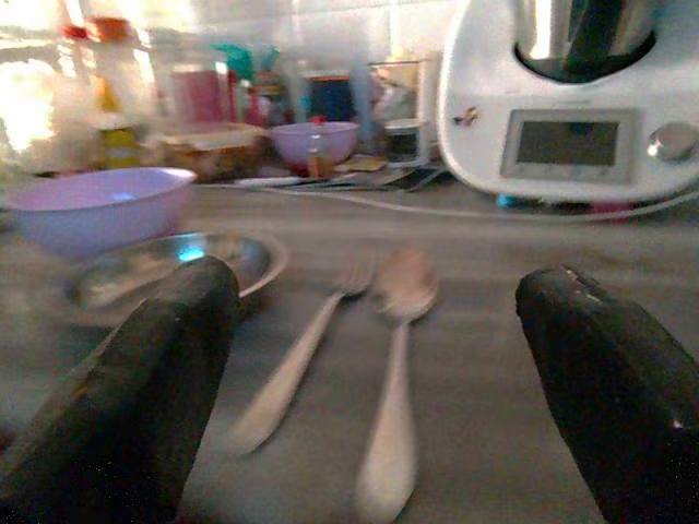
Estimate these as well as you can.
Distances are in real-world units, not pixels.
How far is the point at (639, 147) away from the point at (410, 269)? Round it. 25 cm
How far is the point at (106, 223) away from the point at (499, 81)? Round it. 40 cm
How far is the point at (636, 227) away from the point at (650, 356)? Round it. 40 cm
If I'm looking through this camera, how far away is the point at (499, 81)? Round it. 47 cm
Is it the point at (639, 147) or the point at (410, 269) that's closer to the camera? The point at (410, 269)
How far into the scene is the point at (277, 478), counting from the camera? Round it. 16 cm
